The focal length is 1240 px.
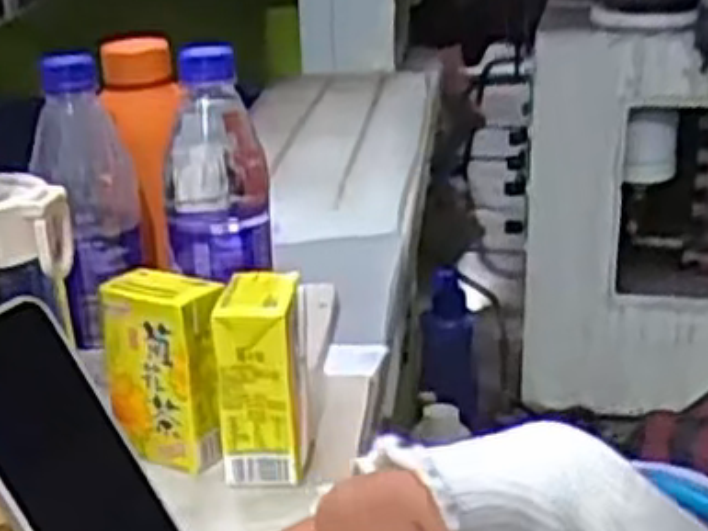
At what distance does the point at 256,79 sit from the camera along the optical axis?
220.0 centimetres

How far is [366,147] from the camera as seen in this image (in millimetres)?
1406

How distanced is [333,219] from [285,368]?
494mm

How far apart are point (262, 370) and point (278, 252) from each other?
1.402 feet

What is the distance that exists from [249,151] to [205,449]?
0.170 meters

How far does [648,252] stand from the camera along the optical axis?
2165 millimetres

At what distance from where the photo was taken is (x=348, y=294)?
94.7 cm

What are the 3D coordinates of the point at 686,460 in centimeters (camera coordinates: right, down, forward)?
(30.5, 18.0, 115.2)

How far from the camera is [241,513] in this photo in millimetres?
658

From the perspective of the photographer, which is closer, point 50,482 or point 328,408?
point 50,482

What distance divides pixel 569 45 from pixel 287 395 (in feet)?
4.799

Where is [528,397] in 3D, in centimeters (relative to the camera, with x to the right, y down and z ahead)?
(29.8, 22.8, 213.5)

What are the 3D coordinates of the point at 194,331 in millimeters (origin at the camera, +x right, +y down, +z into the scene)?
(-88, 36, 678)

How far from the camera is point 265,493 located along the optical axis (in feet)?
2.211

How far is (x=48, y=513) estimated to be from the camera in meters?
0.544

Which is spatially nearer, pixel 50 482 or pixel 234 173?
pixel 50 482

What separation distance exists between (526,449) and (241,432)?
0.446 m

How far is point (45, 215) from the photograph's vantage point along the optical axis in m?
0.609

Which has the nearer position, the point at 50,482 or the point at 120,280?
the point at 50,482

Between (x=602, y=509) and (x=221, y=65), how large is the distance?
497 millimetres

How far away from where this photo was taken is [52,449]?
0.562 meters
